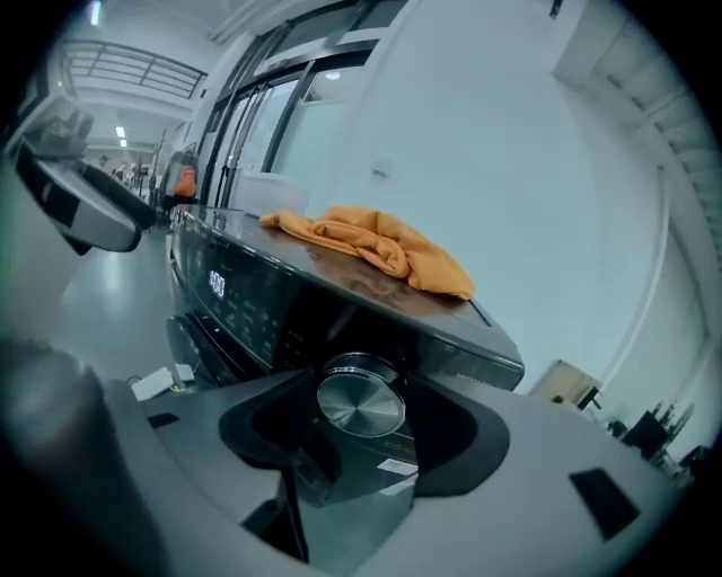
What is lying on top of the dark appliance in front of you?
It is a crumpled orange cloth.
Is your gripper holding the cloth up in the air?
No, it isn't.
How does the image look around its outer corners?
Black, with fisheye distortion.
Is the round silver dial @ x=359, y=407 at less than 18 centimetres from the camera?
yes
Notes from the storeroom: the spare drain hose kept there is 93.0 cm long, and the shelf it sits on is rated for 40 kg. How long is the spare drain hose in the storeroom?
The spare drain hose is 93.0 cm long.
